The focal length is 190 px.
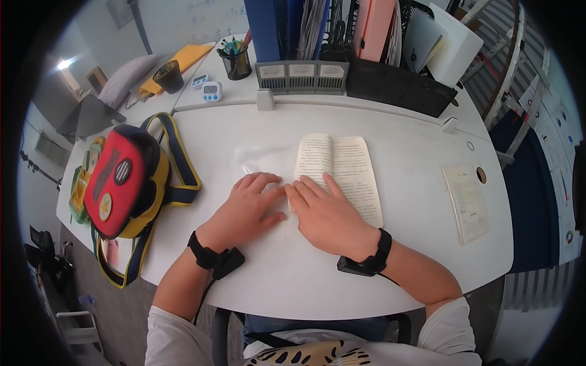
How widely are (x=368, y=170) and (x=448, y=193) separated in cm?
24.8

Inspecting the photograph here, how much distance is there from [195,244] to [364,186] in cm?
33.5

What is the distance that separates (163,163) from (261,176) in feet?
0.849

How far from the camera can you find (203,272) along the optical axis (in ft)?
0.861

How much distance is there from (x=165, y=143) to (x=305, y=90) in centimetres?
41.9

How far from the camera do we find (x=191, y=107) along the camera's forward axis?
0.457 meters

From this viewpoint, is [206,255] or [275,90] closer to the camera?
[206,255]

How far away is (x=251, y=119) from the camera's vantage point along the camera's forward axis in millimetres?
442

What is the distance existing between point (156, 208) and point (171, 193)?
59mm

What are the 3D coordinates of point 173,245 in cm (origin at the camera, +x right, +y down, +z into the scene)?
(-30.3, 13.4, 35.0)

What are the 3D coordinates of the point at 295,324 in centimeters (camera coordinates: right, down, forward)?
(-1.9, 37.4, 41.4)

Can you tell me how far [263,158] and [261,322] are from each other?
1.474ft

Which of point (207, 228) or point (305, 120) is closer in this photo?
point (207, 228)

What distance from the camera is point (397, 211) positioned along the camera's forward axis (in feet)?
1.196

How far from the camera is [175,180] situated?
37.5cm

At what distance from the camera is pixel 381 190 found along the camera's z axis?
1.259ft

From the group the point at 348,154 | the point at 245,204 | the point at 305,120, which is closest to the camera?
the point at 245,204

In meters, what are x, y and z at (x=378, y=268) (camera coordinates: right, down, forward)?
(0.117, 0.122, 0.250)

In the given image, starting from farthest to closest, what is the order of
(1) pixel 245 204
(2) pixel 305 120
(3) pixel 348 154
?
1. (2) pixel 305 120
2. (3) pixel 348 154
3. (1) pixel 245 204

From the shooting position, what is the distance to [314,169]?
1.219ft

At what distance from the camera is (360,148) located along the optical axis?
1.317 feet

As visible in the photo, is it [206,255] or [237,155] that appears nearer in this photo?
[206,255]

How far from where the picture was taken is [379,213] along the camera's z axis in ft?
1.142
